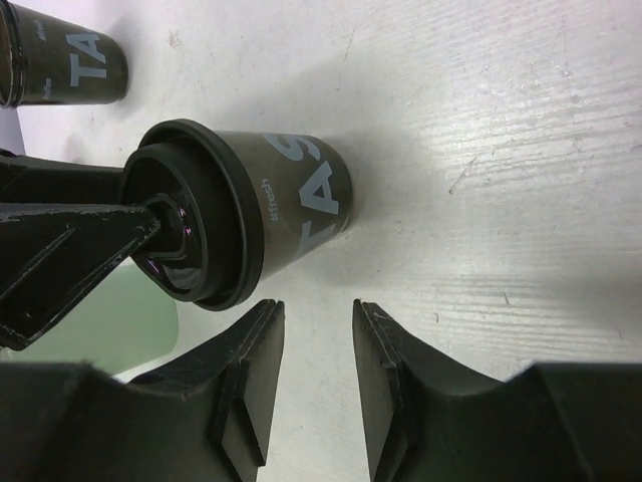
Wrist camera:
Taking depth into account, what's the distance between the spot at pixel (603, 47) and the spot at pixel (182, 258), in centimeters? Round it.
19

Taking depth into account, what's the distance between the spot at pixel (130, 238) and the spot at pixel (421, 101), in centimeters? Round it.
16

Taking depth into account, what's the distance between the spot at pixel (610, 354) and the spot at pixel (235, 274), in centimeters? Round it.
16

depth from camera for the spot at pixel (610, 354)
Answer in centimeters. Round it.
16

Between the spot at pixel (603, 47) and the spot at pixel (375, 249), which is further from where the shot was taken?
spot at pixel (375, 249)

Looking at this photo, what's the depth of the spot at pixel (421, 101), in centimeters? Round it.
20

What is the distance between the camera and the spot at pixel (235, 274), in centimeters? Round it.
18

